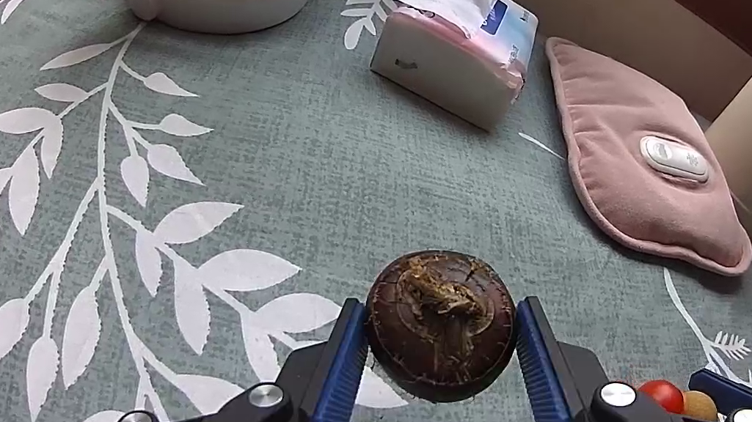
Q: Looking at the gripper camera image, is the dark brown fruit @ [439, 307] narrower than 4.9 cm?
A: Yes.
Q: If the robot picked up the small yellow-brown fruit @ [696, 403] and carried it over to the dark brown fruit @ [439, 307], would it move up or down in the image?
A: up
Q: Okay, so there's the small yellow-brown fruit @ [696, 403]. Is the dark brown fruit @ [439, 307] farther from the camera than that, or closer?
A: closer
